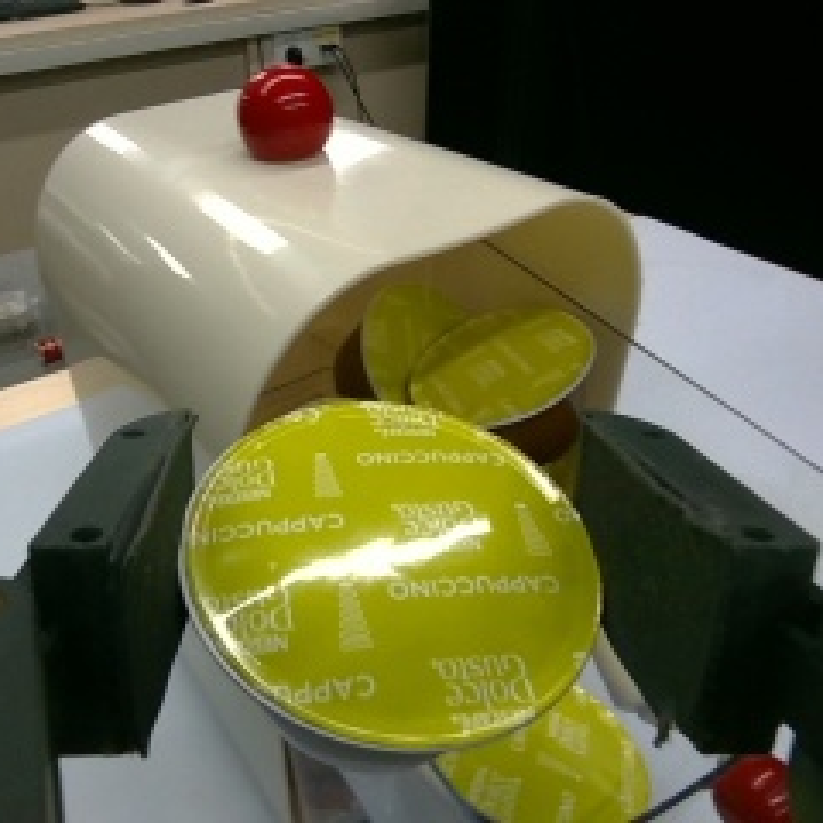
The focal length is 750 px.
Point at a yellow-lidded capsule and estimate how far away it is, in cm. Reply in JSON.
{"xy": [389, 574], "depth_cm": 8.7}
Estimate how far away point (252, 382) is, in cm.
14.3
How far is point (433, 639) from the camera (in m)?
0.082
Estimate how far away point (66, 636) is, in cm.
7.1
